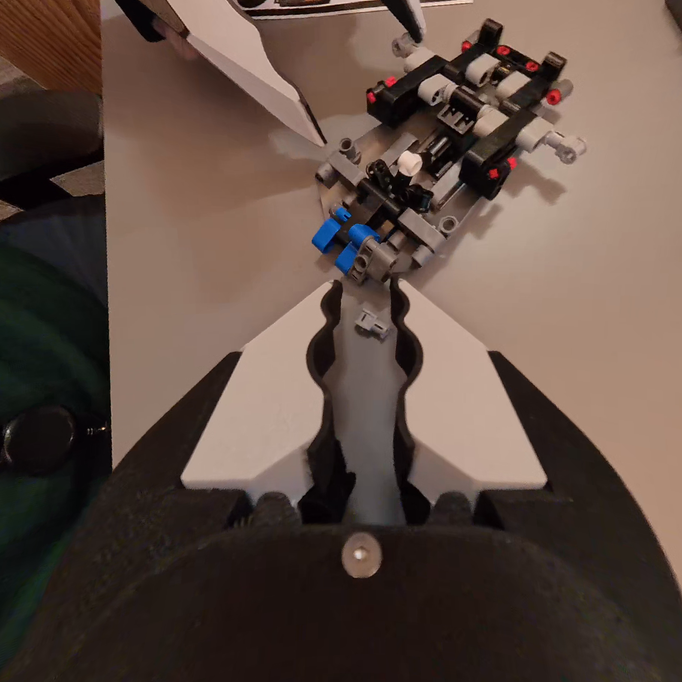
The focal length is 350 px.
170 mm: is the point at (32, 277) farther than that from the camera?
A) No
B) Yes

B

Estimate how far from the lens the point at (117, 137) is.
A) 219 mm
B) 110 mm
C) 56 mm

A

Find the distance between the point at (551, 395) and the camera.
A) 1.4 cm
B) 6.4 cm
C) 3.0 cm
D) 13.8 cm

D

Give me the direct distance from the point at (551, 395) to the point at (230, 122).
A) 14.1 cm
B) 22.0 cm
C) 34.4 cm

B

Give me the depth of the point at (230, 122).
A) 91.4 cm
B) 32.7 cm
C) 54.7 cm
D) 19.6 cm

D

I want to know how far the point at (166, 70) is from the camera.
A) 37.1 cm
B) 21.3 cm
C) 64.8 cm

B

